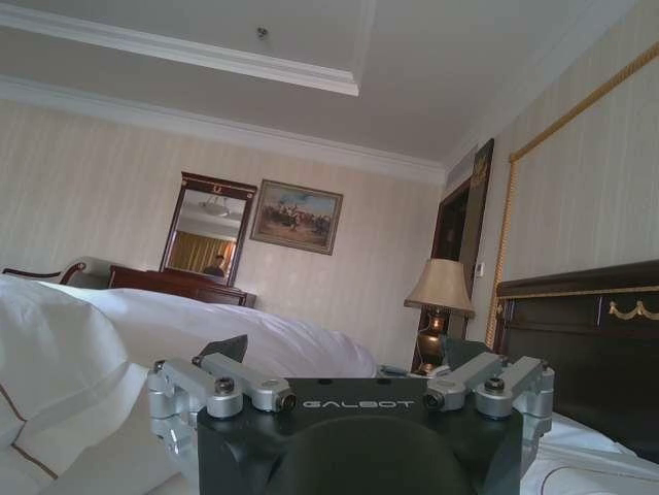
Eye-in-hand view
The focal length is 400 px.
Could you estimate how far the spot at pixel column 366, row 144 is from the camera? Looking through the camera, the spot at pixel column 366, row 144 is about 151 in away.
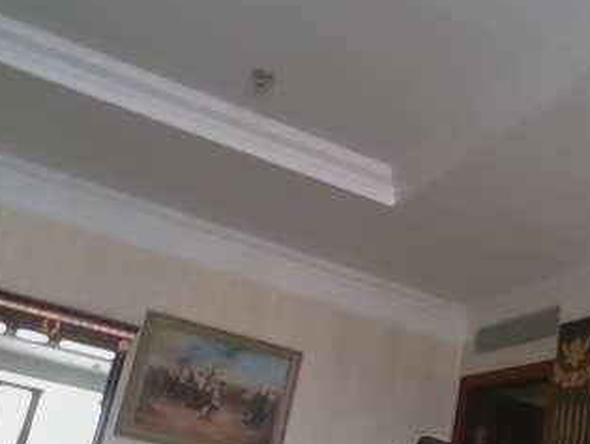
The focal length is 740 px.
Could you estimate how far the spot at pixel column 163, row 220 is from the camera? Looking through the camera, the spot at pixel column 163, row 220 is about 147 in away.
